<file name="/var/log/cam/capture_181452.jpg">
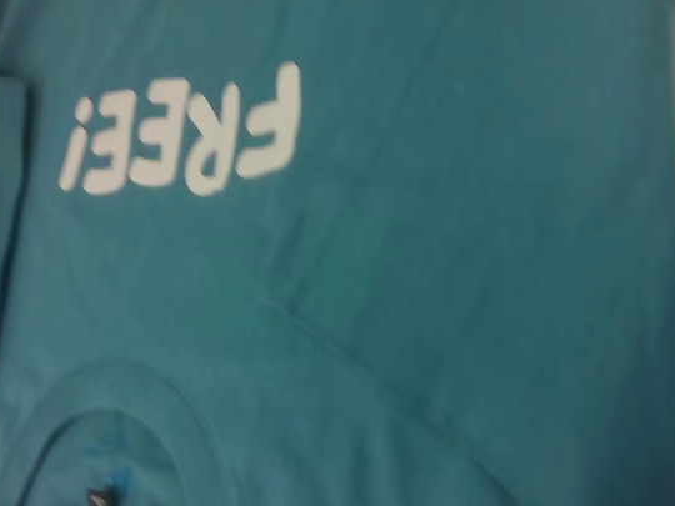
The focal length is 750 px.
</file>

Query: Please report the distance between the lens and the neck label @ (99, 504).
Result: 357 mm
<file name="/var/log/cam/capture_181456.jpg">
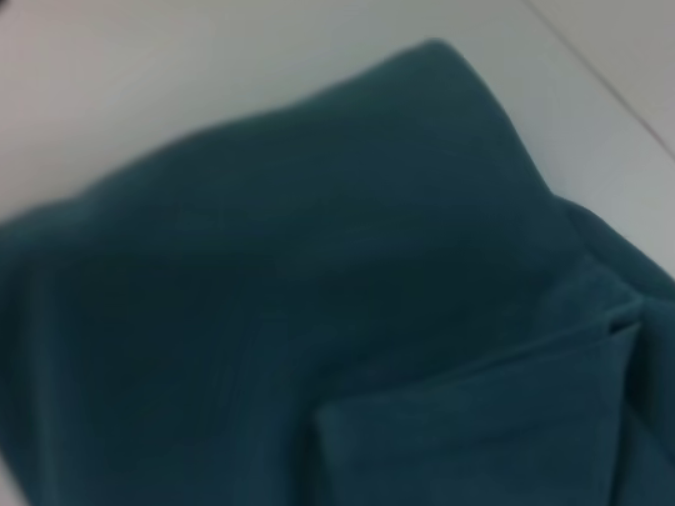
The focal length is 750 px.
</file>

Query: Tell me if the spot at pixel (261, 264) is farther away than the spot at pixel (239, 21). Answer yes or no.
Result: No
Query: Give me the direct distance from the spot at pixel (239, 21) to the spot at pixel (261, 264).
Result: 150 mm
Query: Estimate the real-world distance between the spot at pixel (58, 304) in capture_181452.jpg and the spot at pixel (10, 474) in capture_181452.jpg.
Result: 94 mm
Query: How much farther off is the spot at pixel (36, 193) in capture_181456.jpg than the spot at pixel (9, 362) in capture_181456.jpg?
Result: 53 mm
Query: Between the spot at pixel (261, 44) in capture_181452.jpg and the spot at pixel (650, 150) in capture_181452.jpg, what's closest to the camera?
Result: The spot at pixel (650, 150) in capture_181452.jpg
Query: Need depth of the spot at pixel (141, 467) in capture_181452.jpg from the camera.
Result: 344 mm
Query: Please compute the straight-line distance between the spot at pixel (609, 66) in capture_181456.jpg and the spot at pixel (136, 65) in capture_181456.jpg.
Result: 241 mm
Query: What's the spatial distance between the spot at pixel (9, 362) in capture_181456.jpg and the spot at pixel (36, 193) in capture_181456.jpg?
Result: 82 mm
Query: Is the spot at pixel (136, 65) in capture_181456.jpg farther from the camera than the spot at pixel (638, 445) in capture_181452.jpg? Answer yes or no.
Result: Yes
